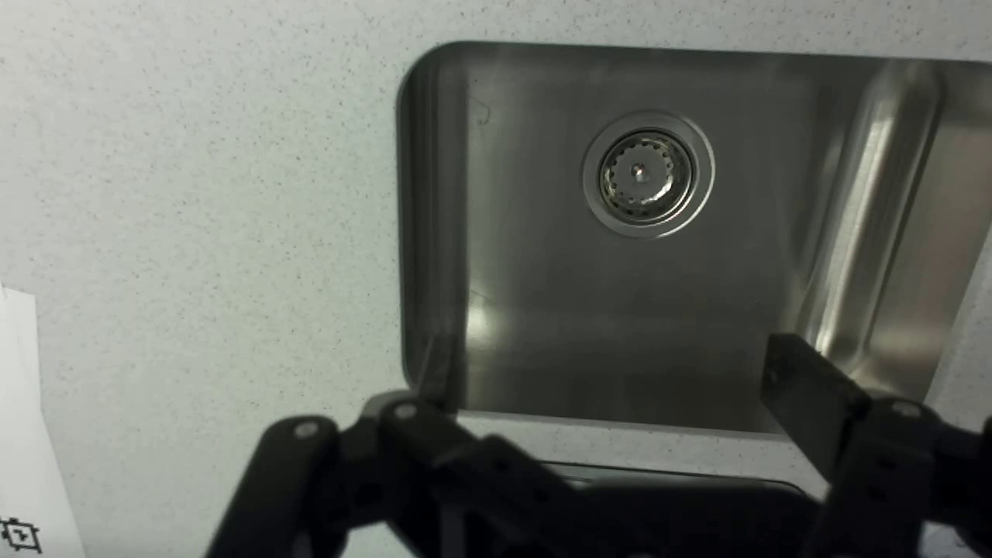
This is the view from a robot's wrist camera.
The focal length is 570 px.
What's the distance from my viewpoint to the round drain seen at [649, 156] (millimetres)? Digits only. 521
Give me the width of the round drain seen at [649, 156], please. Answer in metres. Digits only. 0.117
